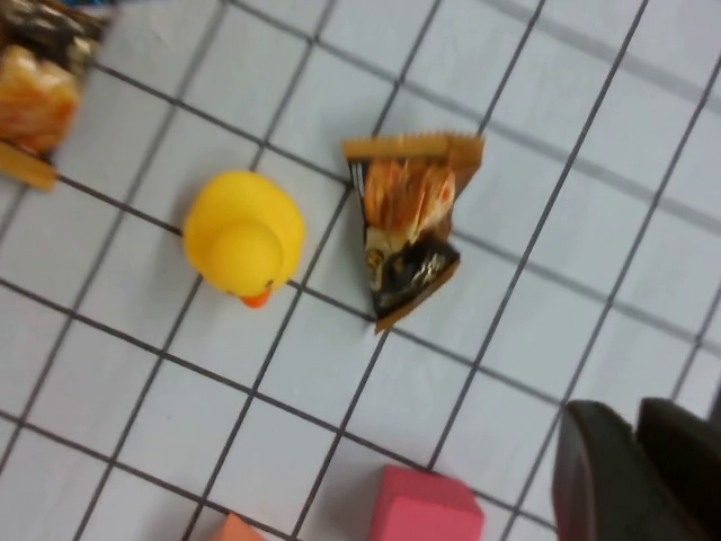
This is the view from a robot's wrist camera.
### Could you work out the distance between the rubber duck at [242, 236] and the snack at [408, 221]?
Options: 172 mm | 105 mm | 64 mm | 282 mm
64 mm

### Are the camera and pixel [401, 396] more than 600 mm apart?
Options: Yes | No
No

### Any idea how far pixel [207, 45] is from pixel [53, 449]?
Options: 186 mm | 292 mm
186 mm

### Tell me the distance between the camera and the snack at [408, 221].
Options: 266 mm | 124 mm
266 mm

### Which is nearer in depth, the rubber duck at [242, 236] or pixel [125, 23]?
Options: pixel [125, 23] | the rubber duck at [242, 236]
the rubber duck at [242, 236]

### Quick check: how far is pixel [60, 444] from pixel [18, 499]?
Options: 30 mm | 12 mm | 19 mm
30 mm

